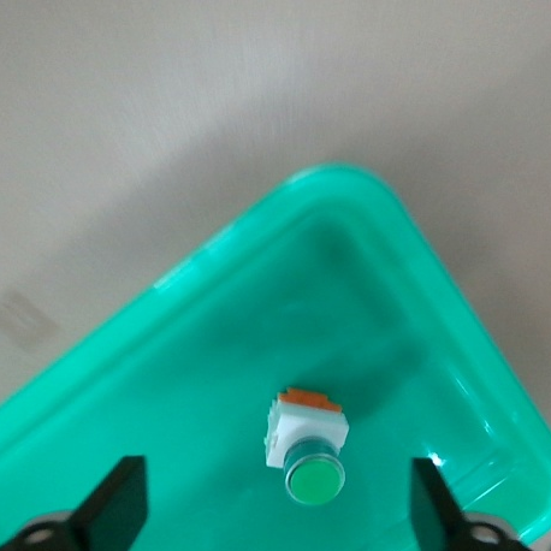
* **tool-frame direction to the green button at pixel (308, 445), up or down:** down
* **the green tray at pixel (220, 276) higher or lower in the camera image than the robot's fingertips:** higher
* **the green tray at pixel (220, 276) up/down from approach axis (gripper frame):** up 6.4 centimeters
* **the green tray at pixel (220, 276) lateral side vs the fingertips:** left
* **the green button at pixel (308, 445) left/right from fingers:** right 1.0 centimeters
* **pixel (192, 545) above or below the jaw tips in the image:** below
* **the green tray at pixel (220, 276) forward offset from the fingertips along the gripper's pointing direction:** 8.4 centimeters
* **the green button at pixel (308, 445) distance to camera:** 23.9 centimeters
